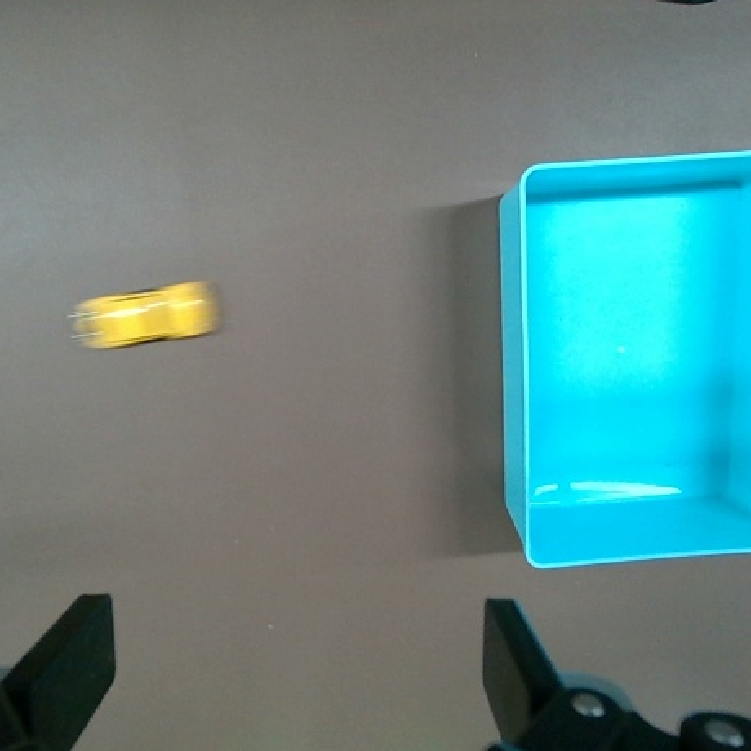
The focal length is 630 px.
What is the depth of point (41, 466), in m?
0.607
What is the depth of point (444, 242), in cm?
57.6
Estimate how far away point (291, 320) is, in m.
0.586
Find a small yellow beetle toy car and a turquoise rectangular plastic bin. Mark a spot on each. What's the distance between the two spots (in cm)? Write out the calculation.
Small yellow beetle toy car: pixel (182, 311), depth: about 58.0 cm
Turquoise rectangular plastic bin: pixel (666, 281), depth: about 58.4 cm
Gap in the image plane: about 45.0 cm
Depth gap = 58.4 - 58.0 = 0.4 cm
Distance = sqrt(gap in the image plane^2 + depth gap^2) = sqrt(45.0^2 + 0.4^2) = 45.0 cm
